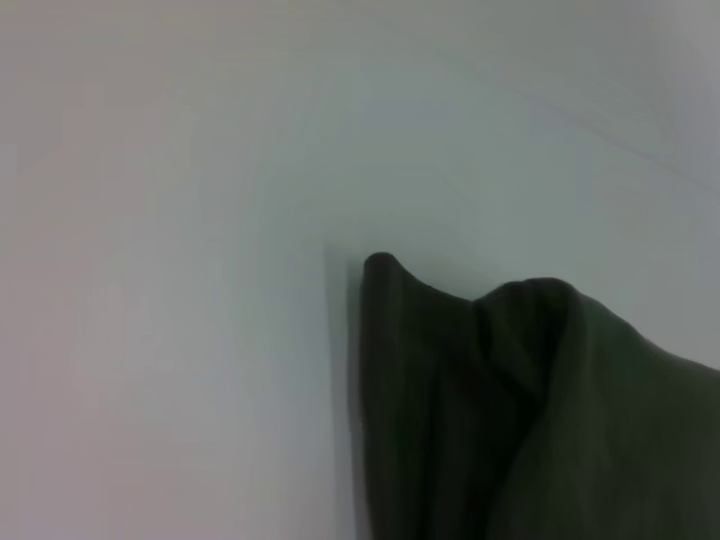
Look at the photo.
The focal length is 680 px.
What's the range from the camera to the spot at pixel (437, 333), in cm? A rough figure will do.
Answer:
25
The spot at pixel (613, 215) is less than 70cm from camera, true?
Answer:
yep
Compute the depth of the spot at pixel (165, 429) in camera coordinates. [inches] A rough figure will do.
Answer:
7
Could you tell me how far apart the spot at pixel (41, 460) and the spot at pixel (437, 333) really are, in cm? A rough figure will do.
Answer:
14
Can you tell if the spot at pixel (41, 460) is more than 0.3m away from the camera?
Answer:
nope
